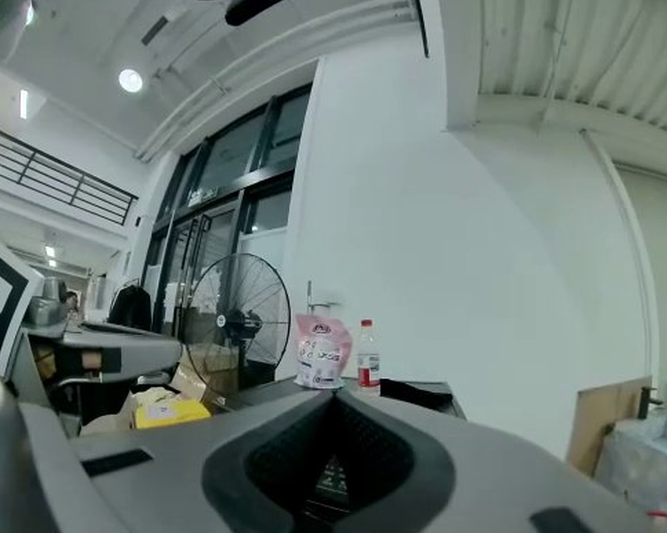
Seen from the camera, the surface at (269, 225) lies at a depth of 7 ft.
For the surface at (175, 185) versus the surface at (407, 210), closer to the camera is the surface at (407, 210).
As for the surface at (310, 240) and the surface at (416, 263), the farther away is the surface at (310, 240).
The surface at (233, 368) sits 4 ft from the camera.
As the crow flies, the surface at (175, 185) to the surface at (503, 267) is 18 ft.
